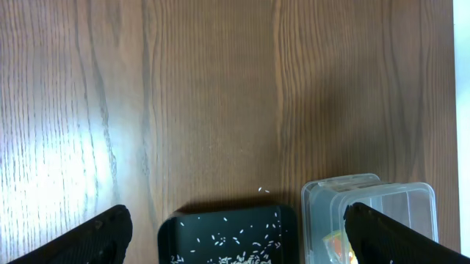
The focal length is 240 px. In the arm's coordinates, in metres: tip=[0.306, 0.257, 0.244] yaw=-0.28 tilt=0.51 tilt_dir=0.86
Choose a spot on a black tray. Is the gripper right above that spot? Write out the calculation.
Black tray: at (228, 235)
Where the gripper would land: (195, 156)
Offset right in the image ≈ 0.050 m
Offset up in the image ≈ -0.116 m
Image right, in the arm's axes = (cos(yaw), sin(yaw)) = (cos(-0.28), sin(-0.28)) = (0.961, -0.276)
Image up, in the arm's axes = (-sin(yaw), cos(yaw)) = (0.276, 0.961)
Move = offset right × image right + offset up × image up = 0.050 × (0.961, -0.276) + (-0.116) × (0.276, 0.961) = (0.016, -0.125) m
New position = tip + move = (0.306, 0.257) + (0.016, -0.125) = (0.322, 0.132) m
Distance to move = √(0.016² + (-0.125)²) = 0.126 m
Lined up (within 0.02 m)? 0.126 ≥ 0.02, so no
